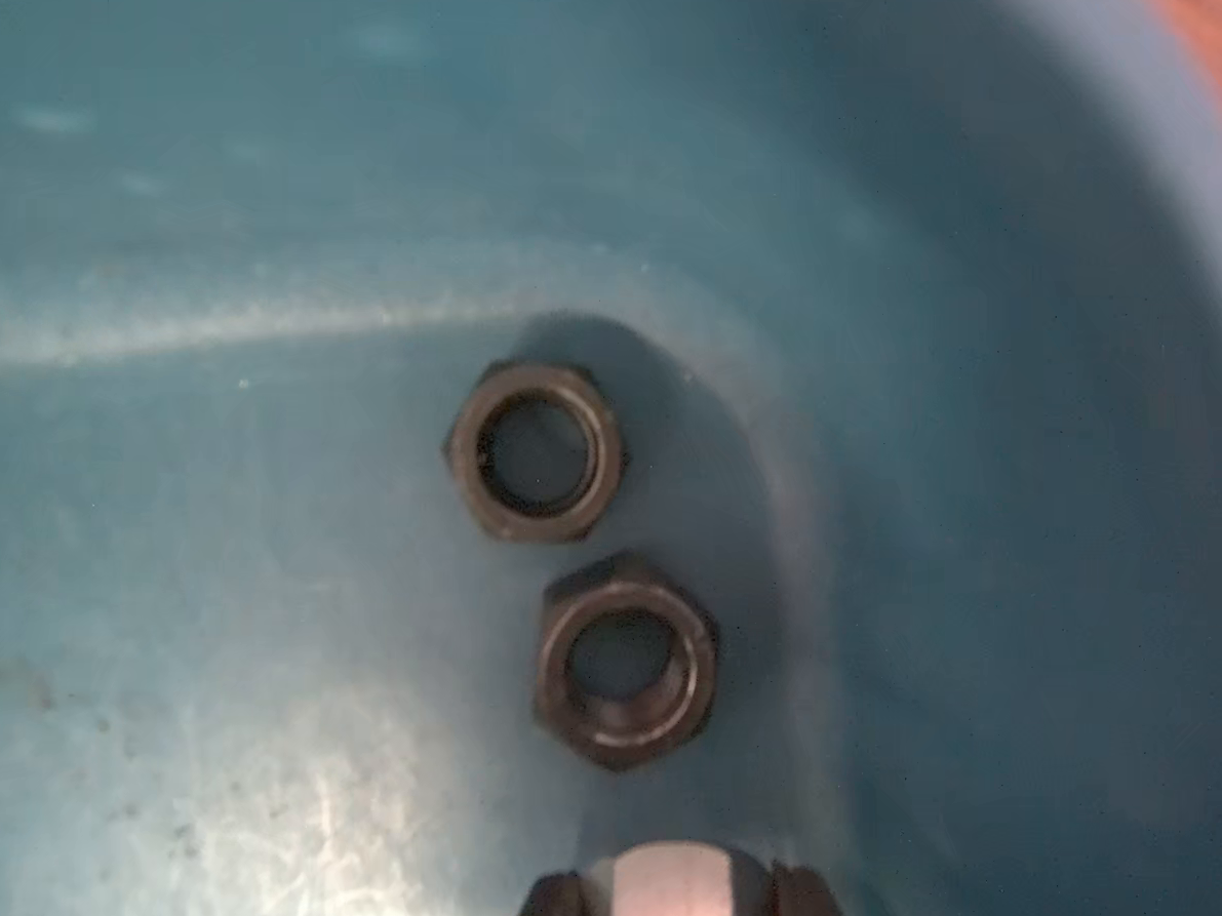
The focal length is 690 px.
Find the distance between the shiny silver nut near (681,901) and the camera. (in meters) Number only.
0.082
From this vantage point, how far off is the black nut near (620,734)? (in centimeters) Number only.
9.5
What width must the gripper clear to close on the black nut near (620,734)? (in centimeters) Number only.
2.5
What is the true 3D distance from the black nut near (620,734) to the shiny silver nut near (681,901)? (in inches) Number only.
0.8
